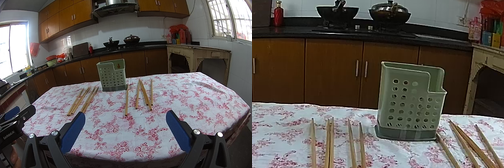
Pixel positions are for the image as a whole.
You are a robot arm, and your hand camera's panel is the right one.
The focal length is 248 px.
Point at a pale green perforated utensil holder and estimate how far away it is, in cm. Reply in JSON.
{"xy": [411, 106], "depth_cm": 46.6}
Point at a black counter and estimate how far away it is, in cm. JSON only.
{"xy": [265, 34], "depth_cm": 153.1}
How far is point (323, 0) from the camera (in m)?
1.960
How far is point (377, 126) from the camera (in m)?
0.515
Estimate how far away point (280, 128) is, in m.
0.510
